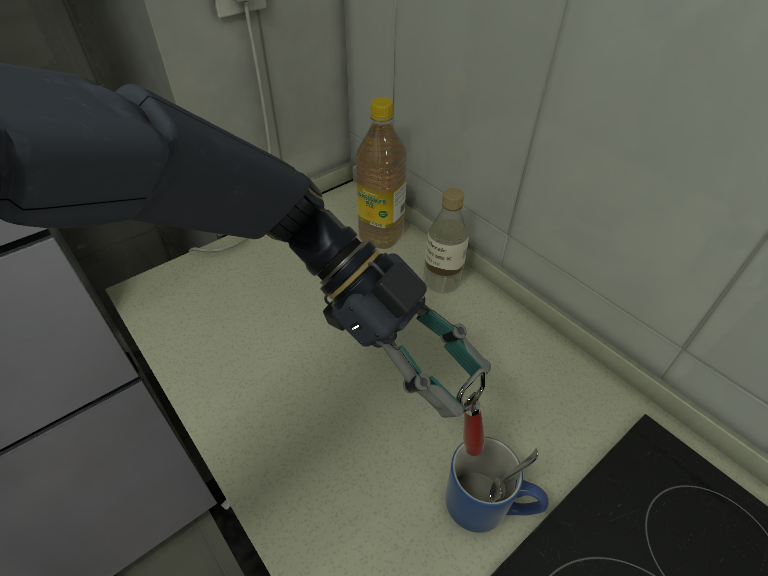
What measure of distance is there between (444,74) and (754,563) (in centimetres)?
75.9

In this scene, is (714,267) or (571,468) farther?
(571,468)

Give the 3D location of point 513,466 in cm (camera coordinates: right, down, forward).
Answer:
(15.0, 20.6, 56.4)

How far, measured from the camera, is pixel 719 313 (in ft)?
1.938

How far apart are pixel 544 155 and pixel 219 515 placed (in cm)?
126.9

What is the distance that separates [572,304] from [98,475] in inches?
38.13

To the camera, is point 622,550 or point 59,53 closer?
point 622,550

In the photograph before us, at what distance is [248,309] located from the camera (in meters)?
0.838

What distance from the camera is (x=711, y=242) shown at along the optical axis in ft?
1.838

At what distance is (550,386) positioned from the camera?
0.736 m

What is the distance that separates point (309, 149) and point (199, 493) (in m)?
0.916

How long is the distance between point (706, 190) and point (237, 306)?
0.694 m

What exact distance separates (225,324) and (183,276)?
0.500 feet

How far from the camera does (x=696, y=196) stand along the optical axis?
0.550m

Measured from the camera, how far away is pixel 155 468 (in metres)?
1.092

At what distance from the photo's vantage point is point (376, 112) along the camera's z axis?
30.59 inches

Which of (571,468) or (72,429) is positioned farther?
(72,429)

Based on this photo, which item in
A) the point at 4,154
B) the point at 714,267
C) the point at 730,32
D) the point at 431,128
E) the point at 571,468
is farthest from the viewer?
the point at 431,128

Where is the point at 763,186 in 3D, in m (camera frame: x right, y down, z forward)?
(0.384, -0.103, 0.494)

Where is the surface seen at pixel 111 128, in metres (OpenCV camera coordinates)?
(-0.114, -0.067, 0.205)

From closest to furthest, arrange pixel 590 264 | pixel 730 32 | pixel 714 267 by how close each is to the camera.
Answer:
pixel 730 32
pixel 714 267
pixel 590 264

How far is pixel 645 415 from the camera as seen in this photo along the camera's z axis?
27.41 inches

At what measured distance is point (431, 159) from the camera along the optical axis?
88.2 centimetres
